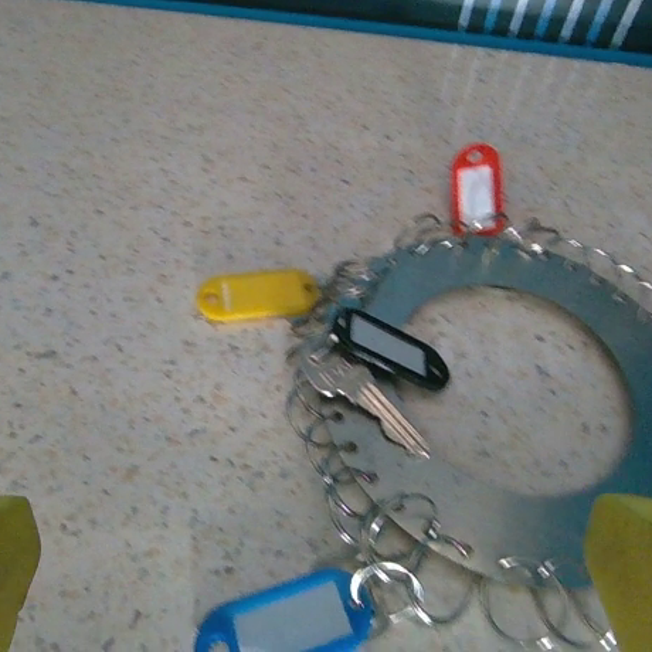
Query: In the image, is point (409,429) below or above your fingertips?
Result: above
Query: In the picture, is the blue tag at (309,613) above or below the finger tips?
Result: below
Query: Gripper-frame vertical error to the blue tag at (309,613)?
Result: down 6.9 centimeters
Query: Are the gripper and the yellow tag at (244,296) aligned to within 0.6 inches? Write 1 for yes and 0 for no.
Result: 0
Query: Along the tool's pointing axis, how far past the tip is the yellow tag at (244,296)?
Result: 13.2 centimeters
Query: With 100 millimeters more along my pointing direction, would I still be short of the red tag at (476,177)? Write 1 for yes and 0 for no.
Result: 1
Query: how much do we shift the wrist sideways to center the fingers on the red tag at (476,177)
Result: right 7.7 centimeters
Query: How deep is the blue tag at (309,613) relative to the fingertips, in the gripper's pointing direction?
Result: 3.3 centimeters
